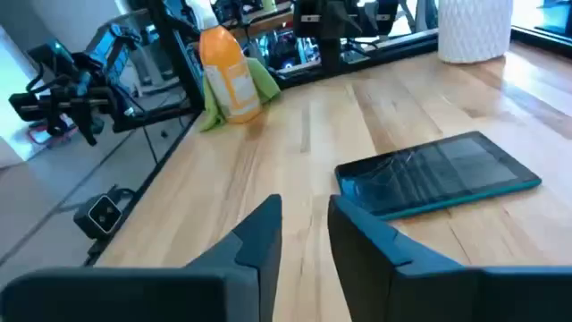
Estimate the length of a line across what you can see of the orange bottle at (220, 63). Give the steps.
Actual size ≈ 8.1 cm
Edges: (204, 69), (243, 56)
Size in pixels = √((243 - 204)² + (69 - 56)²) = 41 px
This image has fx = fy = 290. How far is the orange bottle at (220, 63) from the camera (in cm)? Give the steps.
Distance from the camera = focal length × actual size / size in pixels = 290 × 8.1 / 41 = 57.3 cm
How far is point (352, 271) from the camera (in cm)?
8.1
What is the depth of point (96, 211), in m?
0.397
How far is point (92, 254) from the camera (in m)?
0.390
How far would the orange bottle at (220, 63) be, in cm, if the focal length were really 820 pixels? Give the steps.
Distance from the camera = focal length × actual size / size in pixels = 820 × 8.1 / 41 = 162.0 cm
